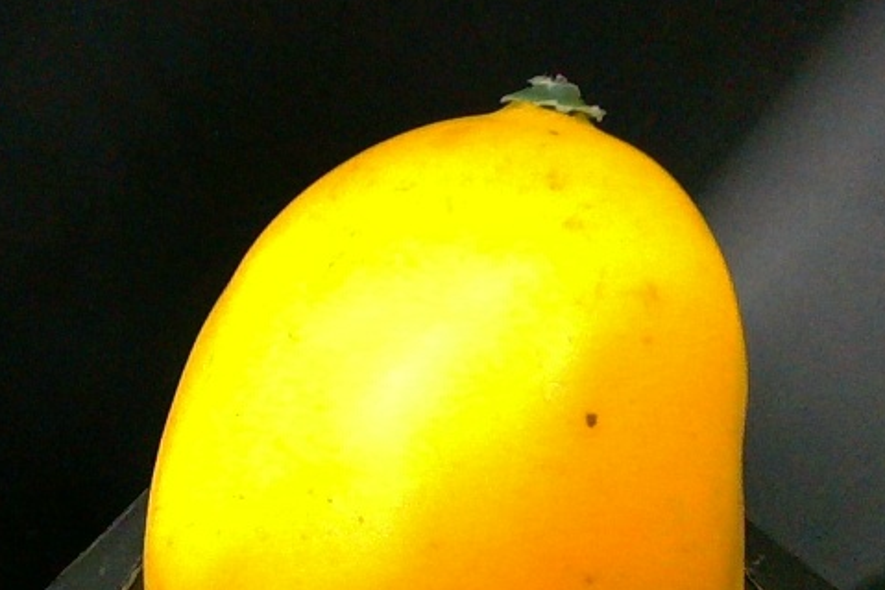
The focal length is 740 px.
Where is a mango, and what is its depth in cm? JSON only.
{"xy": [459, 461], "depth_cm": 5.9}
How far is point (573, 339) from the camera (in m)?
0.061
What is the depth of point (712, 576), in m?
0.065
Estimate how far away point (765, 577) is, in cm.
7.4
